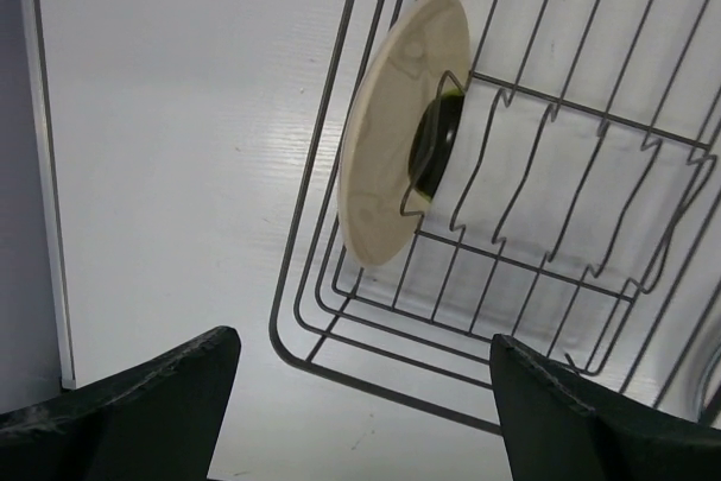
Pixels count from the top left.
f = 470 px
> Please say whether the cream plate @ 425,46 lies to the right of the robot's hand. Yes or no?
yes
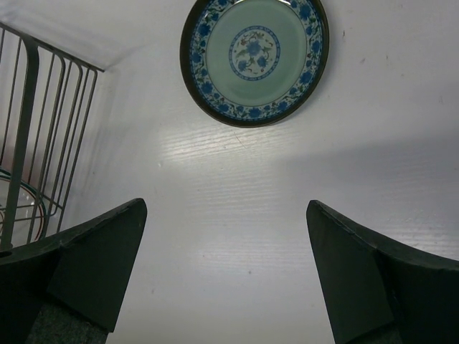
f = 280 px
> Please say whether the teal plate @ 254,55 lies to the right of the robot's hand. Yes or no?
yes
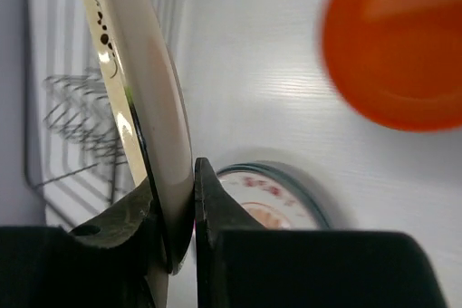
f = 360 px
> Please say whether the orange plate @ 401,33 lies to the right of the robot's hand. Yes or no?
yes
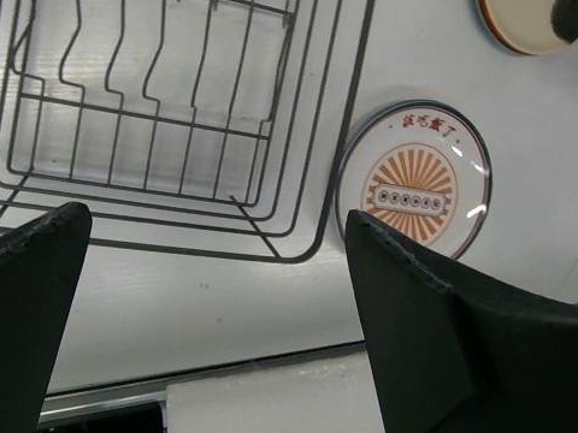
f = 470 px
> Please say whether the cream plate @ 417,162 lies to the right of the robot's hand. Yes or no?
yes
